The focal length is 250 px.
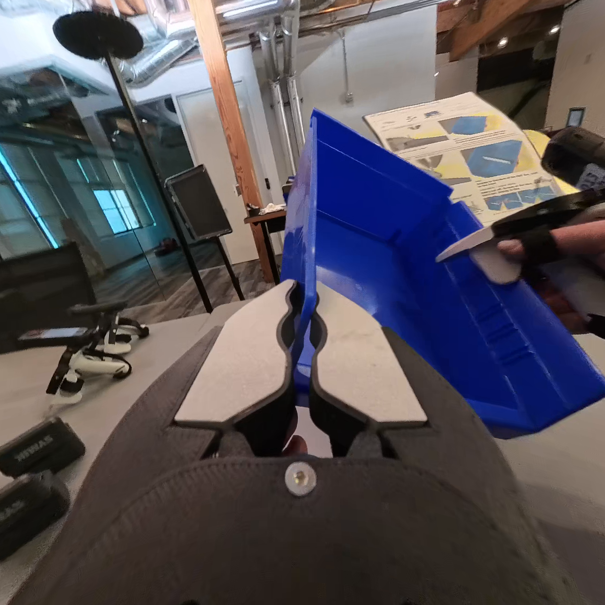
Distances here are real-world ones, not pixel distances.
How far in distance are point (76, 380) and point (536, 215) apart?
2.653ft

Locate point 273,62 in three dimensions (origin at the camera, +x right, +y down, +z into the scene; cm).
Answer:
(-36.2, -304.7, 322.0)

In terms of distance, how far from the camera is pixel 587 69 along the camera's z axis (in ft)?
15.22

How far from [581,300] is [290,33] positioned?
385.8cm

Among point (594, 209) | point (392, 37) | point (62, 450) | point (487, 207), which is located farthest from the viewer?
point (392, 37)

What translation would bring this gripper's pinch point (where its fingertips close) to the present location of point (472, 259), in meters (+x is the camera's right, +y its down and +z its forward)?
(0.172, -0.033, 0.113)

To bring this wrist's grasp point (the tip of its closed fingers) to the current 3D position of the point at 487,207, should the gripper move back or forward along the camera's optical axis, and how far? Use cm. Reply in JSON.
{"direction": "forward", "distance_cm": 35.2}

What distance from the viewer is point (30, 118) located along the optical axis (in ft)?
11.62

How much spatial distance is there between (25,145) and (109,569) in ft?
21.83

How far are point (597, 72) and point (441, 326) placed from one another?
7.76m

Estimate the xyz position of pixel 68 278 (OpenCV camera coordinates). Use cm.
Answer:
(-82.6, -8.6, 89.6)

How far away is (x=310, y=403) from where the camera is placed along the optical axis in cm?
7.9

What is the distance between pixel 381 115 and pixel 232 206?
3.75m

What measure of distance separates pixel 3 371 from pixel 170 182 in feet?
3.16

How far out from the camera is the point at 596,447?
0.27 meters

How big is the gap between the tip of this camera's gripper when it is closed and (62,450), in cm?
50.8

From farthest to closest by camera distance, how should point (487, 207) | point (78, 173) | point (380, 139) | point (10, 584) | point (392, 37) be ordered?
1. point (78, 173)
2. point (392, 37)
3. point (380, 139)
4. point (487, 207)
5. point (10, 584)

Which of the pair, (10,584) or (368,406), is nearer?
(368,406)

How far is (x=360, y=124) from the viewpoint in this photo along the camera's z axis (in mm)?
4121

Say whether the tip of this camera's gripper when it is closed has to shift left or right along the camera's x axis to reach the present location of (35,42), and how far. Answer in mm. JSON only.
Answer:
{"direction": "left", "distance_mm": 2265}

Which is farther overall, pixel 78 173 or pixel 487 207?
pixel 78 173

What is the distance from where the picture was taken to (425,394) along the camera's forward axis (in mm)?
70

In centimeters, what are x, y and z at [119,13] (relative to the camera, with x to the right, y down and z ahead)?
(-189.1, -299.2, 262.4)

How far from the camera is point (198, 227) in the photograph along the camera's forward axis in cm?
133.5

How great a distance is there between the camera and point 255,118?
11.635 ft

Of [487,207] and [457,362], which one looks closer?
[457,362]

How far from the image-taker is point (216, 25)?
84.72 inches
